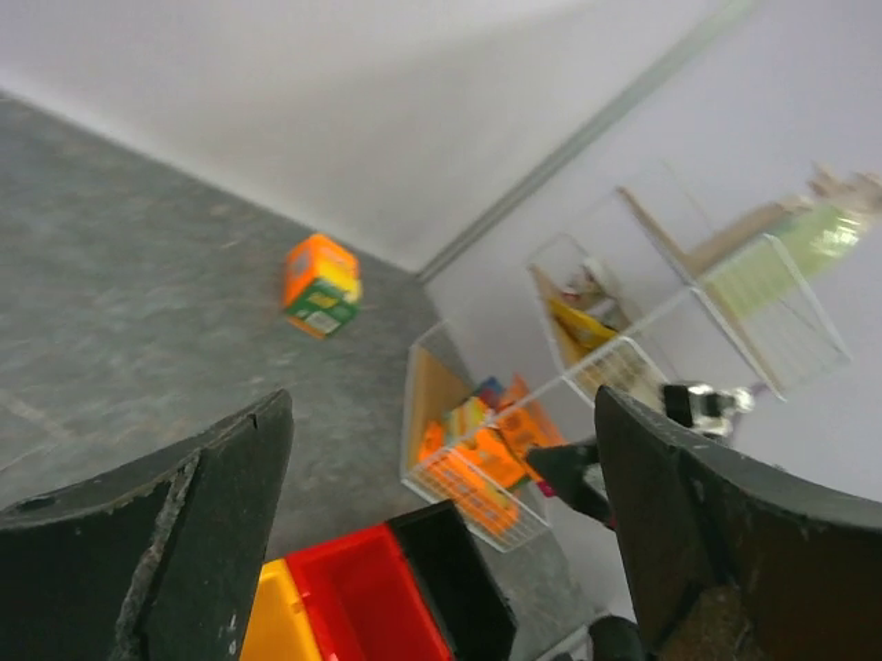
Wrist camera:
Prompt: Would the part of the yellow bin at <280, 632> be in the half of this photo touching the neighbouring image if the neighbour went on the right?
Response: no

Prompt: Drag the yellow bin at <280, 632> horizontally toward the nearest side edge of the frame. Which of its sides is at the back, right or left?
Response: right

